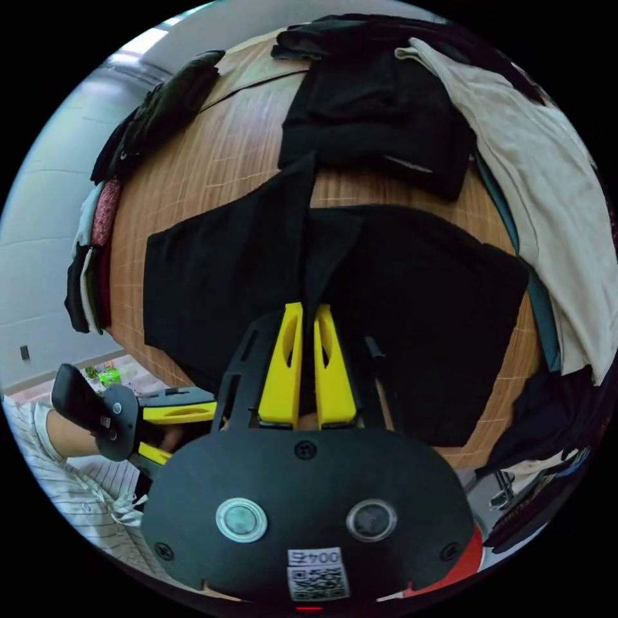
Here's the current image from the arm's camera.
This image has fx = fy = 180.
Is the spot at 189,342 set back farther from the camera than the spot at 169,366?

No.

need distance the spot at 421,169 to the spot at 412,356

174 mm or so.

Calculate the distance from the spot at 205,355 to the spot at 388,161.

About 301 mm, straight-line.

What's the distance from my viewpoint to the spot at 421,169?

The camera is 113 mm from the spot at 421,169.

